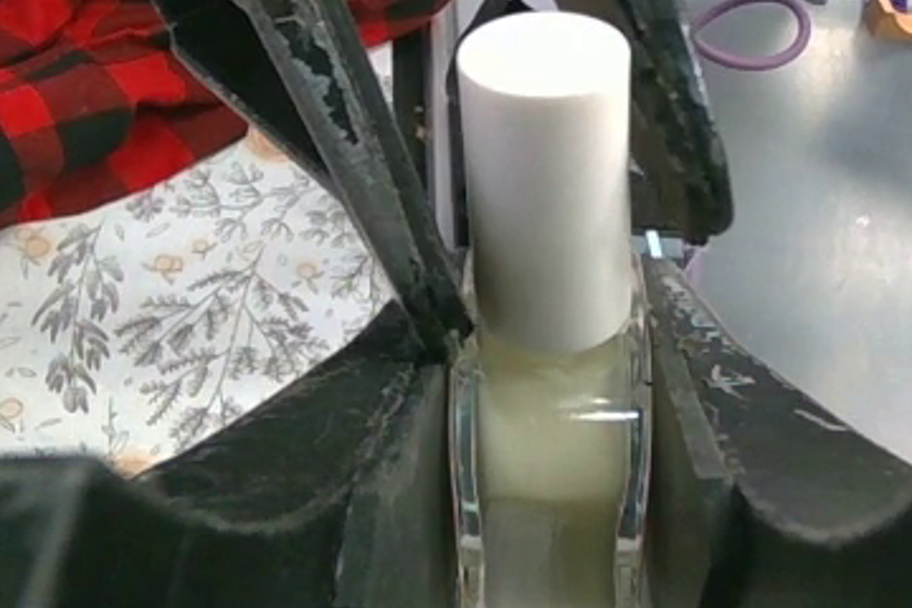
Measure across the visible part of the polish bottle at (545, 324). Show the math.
Actual size ~ 1.7 cm
Endpoints: (477, 324), (642, 324)
Apparent size = 642 - 477 = 165 px
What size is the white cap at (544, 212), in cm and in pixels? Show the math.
Actual size ~ 3.4 cm
Endpoints: (542, 13), (546, 353)
Apparent size = sqrt((546 - 542)**2 + (353 - 13)**2) = 340 px
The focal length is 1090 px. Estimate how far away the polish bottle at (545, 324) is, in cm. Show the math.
Distance from the camera = focal length * actual size / apparent size = 1090 * 1.7 / 165 = 11.2 cm
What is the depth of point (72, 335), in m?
0.502
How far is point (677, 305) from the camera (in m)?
0.123
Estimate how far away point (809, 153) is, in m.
0.723
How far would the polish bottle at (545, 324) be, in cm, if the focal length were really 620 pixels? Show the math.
Distance from the camera = focal length * actual size / apparent size = 620 * 1.7 / 165 = 6.4 cm
